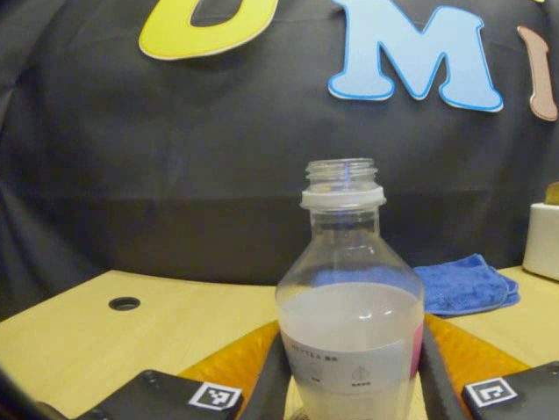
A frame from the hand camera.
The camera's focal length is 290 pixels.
Q1. Let me know the depth of the surface at x=309, y=57.
A) 0.222 m
B) 0.460 m
C) 0.108 m
D) 0.052 m
A1. B

Q2. need distance the surface at x=117, y=128 to the surface at x=362, y=133
A) 0.501 m
B) 0.304 m
C) 0.825 m
D) 0.184 m
A2. A

Q3. quick q: the surface at x=117, y=128 under 0.2 m from the cam?
A) Yes
B) No
A3. B

Q4. What's the distance from my viewpoint to the surface at x=229, y=206?
A) 0.507 m
B) 0.327 m
A4. A

Q5. depth of the surface at x=362, y=133
A) 0.468 m
B) 0.315 m
A5. A

Q6. What distance separates the surface at x=138, y=73 from the camera?
A) 0.483 m
B) 0.929 m
A6. A

Q7. What is the true 3D distance from the surface at x=229, y=206 to the surface at x=309, y=57?
A) 0.578 m
B) 0.350 m
A7. B

